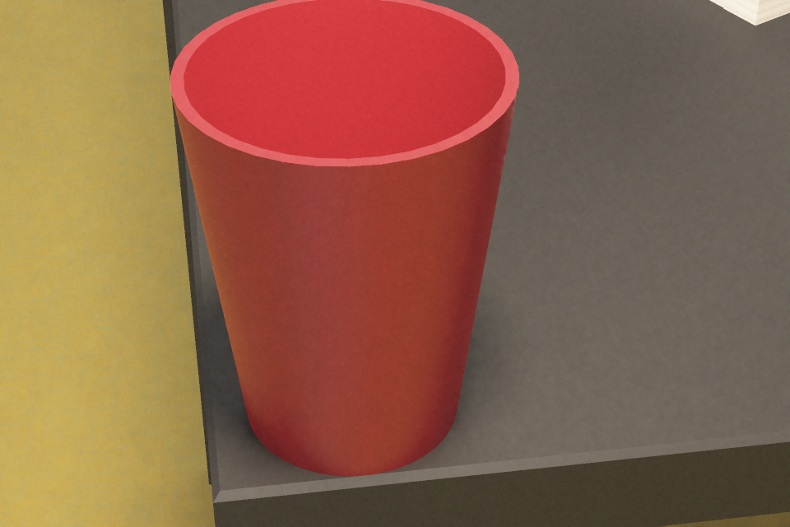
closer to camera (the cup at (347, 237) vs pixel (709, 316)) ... The cup at (347, 237).
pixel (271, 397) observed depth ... 15.3in.
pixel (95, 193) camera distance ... 77.3in.
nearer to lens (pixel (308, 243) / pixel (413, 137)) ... Pixel (308, 243).
